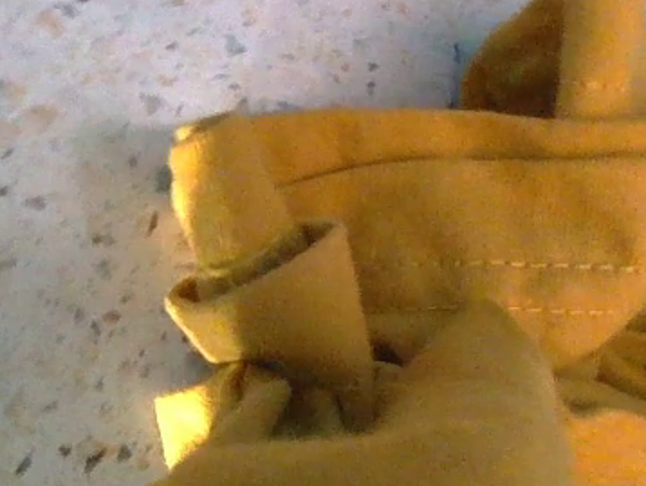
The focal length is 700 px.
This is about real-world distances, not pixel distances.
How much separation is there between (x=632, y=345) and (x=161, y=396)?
0.231 feet

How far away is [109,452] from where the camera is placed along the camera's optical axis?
95mm

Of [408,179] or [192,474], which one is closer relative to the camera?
[192,474]

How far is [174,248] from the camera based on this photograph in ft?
0.317

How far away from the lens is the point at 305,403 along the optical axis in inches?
3.19

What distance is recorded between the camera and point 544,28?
0.101m

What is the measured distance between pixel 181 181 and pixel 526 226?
45 mm

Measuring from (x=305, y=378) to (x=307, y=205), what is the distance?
0.024m

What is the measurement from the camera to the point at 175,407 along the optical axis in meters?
0.093

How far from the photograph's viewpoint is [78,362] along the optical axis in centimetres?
9.1

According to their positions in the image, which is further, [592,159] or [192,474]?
[592,159]

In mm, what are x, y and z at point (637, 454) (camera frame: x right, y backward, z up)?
(42, -95, -28)

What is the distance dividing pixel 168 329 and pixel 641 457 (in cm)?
6.6

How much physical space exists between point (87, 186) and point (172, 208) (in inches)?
0.47

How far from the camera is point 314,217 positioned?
3.61 inches

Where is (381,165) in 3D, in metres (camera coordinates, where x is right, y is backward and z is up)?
(0.008, -0.094, 0.010)

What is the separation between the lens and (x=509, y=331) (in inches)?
3.47

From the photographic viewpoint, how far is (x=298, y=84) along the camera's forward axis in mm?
104

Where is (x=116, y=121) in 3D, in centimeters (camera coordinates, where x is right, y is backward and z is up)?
(-2.7, -9.0, 1.6)

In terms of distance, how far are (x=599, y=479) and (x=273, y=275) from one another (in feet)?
0.172
